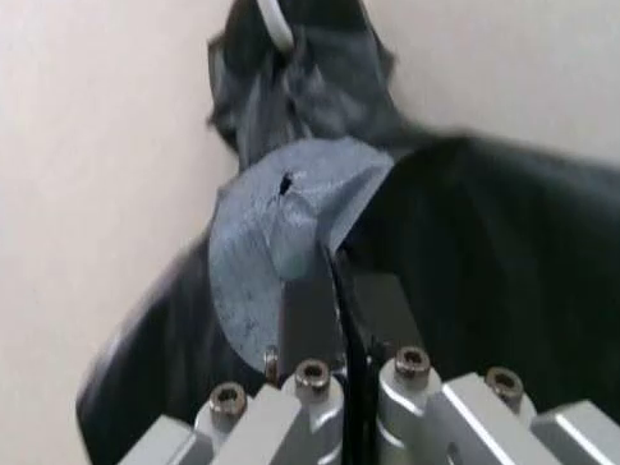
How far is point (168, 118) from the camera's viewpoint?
23.7cm

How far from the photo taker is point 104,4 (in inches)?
9.39

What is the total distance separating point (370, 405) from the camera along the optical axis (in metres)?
0.093

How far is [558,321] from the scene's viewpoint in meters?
0.138

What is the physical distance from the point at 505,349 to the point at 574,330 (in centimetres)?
2.1

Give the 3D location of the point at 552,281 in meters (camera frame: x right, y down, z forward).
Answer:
(0.080, 0.012, 0.140)

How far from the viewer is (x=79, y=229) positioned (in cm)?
28.1

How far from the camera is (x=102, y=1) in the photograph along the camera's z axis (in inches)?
9.40

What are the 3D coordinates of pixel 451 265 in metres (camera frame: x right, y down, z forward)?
(0.050, 0.009, 0.149)

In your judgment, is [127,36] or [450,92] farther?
[127,36]

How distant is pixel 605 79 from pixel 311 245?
0.122m

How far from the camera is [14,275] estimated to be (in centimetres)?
31.9

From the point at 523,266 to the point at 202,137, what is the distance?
16.5 centimetres

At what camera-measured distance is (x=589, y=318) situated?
0.136 m

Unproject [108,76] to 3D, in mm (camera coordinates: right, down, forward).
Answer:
(-122, -71, 247)

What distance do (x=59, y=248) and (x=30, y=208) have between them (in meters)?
0.033

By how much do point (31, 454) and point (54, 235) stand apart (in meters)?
0.178

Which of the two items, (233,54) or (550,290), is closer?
(550,290)

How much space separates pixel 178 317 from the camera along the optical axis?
0.182 metres

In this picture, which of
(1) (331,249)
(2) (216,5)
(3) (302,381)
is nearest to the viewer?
(3) (302,381)

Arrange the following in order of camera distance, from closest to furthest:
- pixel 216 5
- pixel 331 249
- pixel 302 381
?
pixel 302 381 < pixel 331 249 < pixel 216 5

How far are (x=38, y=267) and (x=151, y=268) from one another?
0.114 m

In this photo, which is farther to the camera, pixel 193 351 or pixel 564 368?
pixel 193 351
